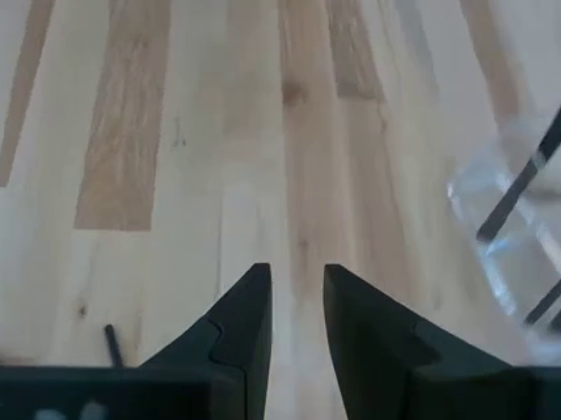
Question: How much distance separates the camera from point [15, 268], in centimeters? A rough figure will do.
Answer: 23 centimeters

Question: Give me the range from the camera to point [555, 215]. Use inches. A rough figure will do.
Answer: 12 inches

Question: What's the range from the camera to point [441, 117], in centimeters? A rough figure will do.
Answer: 34 centimeters

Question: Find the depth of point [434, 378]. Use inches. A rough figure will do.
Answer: 2 inches

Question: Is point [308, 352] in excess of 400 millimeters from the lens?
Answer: No

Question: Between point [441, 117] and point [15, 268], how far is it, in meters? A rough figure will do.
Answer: 0.31 meters

